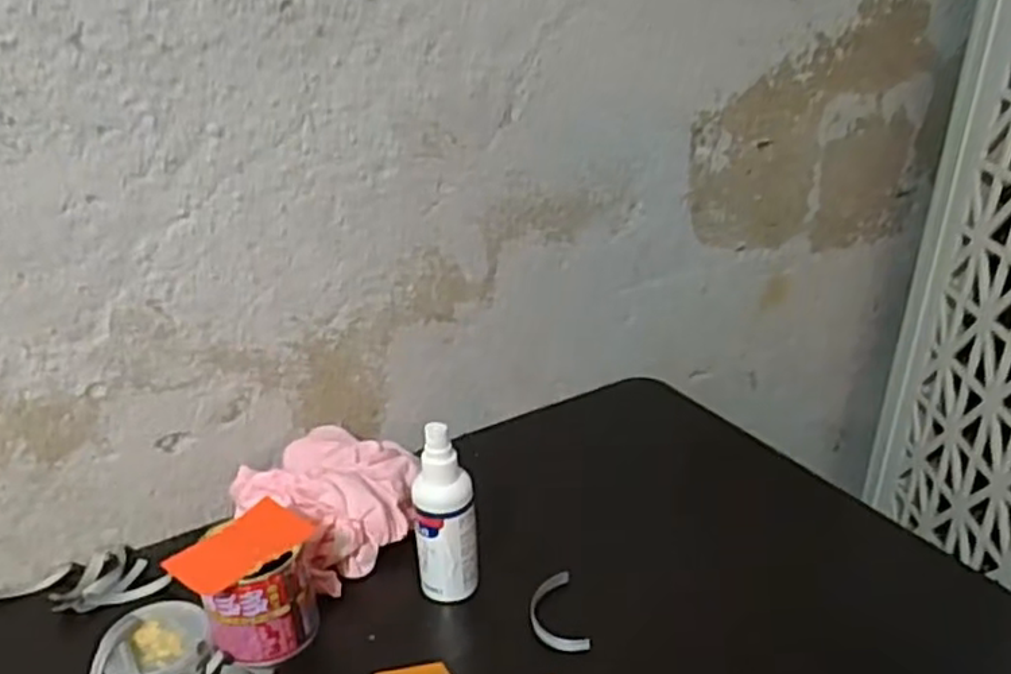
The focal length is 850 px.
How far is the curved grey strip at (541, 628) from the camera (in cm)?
56.7
